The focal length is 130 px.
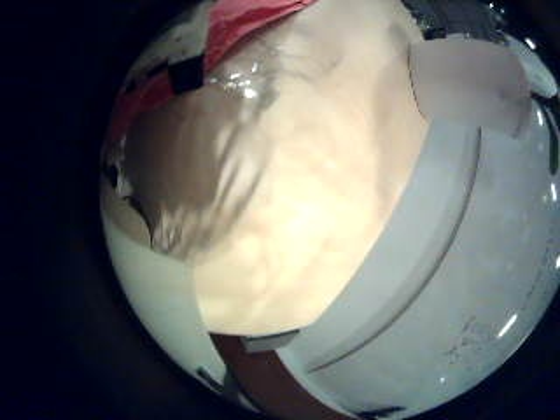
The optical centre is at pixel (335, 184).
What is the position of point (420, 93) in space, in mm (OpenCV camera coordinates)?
(144, -156, 169)

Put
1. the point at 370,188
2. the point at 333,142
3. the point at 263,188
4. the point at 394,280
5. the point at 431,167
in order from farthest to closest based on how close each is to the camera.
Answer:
the point at 431,167, the point at 394,280, the point at 370,188, the point at 333,142, the point at 263,188

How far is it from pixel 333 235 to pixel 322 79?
169mm

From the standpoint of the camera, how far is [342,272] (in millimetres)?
207

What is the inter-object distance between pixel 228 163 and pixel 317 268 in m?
0.167

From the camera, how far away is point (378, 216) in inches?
8.56

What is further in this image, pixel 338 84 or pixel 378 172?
pixel 378 172

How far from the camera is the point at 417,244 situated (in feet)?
1.727

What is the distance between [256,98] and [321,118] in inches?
2.13

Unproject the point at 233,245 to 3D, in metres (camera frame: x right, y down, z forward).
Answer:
(-0.089, 0.053, 0.089)

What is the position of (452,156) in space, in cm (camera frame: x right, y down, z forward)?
(62.2, -15.2, 54.5)

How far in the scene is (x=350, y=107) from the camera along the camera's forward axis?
11.9 centimetres

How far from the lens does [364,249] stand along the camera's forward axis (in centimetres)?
22.7

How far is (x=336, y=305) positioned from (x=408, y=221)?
2.161ft

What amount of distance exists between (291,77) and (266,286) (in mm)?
213

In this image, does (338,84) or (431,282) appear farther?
(431,282)

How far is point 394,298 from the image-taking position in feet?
1.558

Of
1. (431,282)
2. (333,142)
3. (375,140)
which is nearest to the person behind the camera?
(333,142)

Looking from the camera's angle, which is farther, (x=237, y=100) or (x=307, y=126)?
(x=307, y=126)

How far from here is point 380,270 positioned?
0.577 metres

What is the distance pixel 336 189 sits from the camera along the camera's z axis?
0.141 meters

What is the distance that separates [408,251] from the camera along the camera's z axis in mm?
538

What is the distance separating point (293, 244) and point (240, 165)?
92mm
